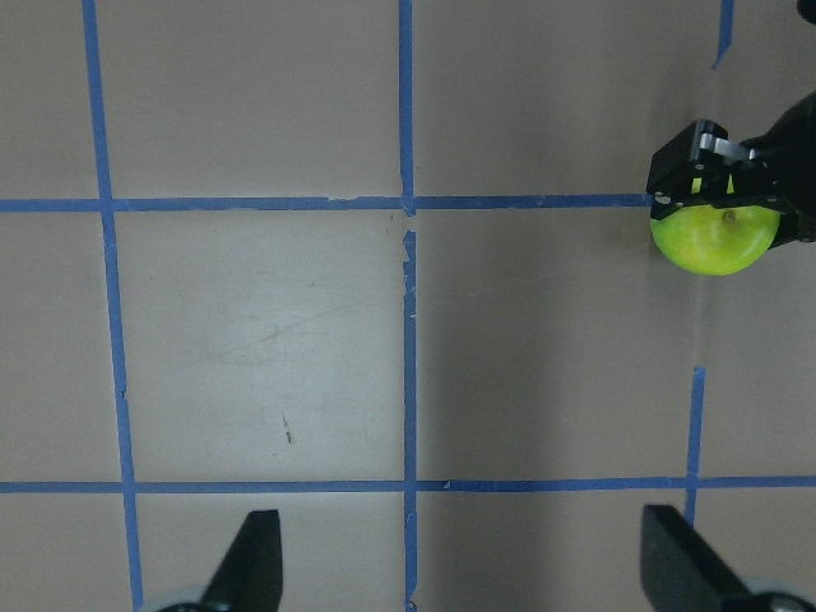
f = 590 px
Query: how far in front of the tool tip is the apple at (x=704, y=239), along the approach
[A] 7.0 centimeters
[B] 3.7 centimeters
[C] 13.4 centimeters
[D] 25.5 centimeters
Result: [D] 25.5 centimeters
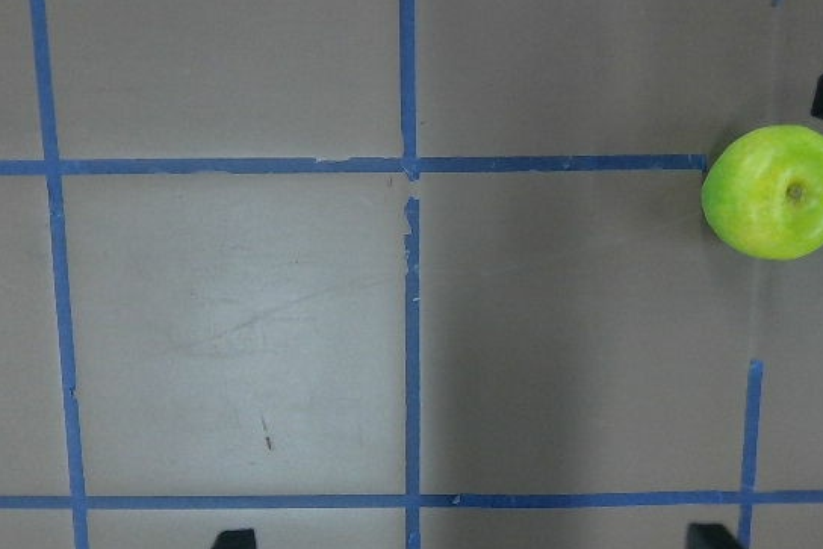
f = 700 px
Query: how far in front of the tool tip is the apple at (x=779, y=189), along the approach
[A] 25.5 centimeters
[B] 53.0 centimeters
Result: [A] 25.5 centimeters
